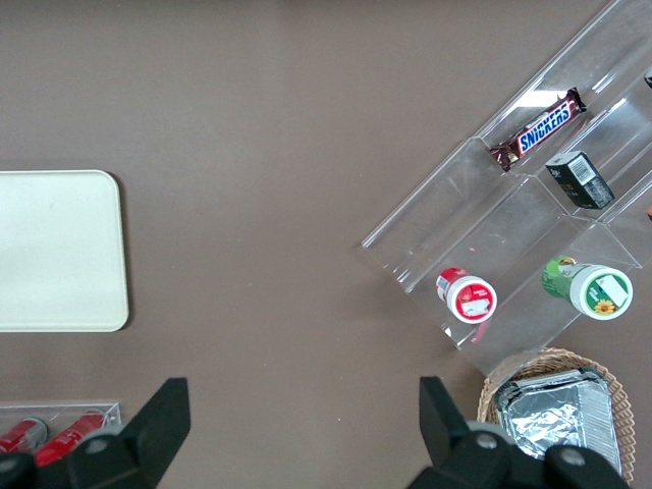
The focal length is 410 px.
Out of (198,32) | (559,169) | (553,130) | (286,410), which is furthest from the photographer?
(286,410)

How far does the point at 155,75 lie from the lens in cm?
58.8

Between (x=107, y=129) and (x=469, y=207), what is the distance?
1.788 ft

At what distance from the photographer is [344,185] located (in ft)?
1.965

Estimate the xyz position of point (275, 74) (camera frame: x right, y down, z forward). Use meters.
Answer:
(-0.081, -0.239, 0.581)

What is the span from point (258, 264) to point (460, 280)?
0.310 meters

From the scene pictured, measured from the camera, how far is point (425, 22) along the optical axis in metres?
0.566

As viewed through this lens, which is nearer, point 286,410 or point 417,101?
point 417,101

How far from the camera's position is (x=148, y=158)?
602mm

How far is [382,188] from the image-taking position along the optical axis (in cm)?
59.7

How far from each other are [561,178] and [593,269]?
141mm

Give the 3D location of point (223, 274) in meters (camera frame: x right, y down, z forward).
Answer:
(-0.167, 0.051, 0.620)

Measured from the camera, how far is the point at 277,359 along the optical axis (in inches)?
25.03

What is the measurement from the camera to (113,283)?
0.626m

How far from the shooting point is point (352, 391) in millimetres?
640

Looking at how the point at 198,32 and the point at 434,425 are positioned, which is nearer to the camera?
the point at 434,425

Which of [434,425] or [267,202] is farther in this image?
[267,202]

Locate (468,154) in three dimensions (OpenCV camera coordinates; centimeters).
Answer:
(19.5, -12.5, 58.2)

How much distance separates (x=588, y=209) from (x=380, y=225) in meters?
0.265

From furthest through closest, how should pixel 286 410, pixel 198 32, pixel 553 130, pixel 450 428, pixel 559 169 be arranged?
pixel 286 410, pixel 198 32, pixel 553 130, pixel 559 169, pixel 450 428

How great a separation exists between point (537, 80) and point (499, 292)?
1.000ft

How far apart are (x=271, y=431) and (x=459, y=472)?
632 millimetres

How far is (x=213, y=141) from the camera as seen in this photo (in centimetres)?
59.5
